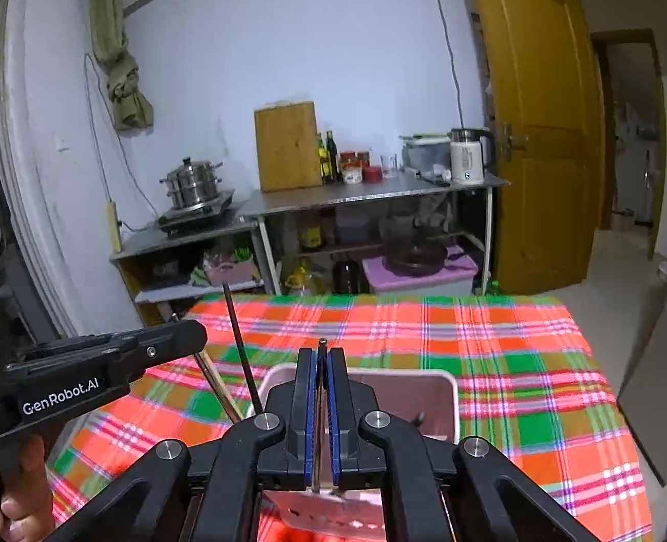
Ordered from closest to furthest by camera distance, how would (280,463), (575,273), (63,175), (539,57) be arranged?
1. (280,463)
2. (63,175)
3. (539,57)
4. (575,273)

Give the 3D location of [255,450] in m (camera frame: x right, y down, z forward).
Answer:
(-0.018, 0.044, 0.067)

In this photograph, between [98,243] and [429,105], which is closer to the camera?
[98,243]

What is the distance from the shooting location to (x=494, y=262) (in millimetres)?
1522

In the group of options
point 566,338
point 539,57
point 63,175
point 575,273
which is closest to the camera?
point 566,338

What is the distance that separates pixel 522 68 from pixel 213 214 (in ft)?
5.292

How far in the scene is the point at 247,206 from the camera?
1359 mm

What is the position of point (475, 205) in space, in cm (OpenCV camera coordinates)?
(73.3, -33.9, 149.0)

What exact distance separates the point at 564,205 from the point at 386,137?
1.079 m

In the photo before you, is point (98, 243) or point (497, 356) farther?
point (98, 243)

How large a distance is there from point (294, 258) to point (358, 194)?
1.810 feet

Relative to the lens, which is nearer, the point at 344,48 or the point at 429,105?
the point at 344,48

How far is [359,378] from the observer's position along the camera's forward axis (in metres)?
0.242

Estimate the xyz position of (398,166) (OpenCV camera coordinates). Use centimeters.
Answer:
(34.9, -55.9, 160.8)

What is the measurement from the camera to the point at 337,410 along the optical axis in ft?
0.274

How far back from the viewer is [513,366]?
363 mm

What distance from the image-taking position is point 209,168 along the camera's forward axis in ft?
4.332

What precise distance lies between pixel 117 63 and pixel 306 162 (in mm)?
1225

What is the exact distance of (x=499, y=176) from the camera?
51.71 inches

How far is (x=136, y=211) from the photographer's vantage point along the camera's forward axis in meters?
1.445

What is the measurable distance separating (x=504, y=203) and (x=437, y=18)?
42.95 inches

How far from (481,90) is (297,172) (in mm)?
1172

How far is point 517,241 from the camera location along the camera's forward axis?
4.786ft
